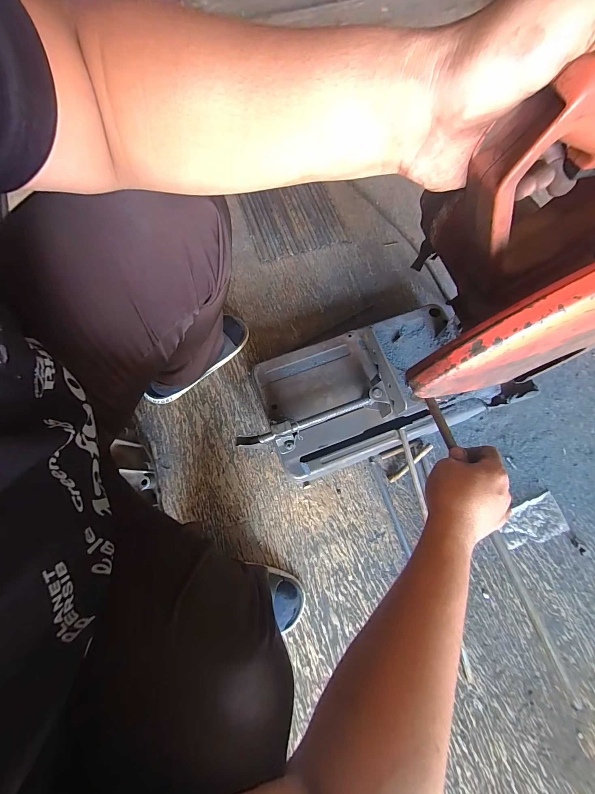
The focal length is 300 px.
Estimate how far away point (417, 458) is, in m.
0.625
